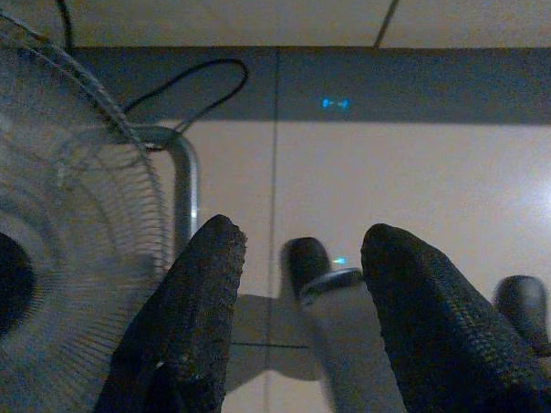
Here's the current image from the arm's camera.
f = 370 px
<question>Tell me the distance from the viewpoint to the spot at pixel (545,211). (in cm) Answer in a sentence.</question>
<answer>The picture puts the spot at pixel (545,211) at a depth of 59.8 centimeters.</answer>
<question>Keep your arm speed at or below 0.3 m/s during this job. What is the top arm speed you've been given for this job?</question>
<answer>The top arm speed is 0.3 m/s.</answer>
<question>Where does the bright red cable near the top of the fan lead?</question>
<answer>The cable near the fan isn't red; it's black or very dark.</answer>
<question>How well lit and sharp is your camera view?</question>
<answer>Dim, grainy and somewhat blurry.</answer>
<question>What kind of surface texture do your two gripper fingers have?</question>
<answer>They have a rough, finely ridged or woven-looking texture.</answer>
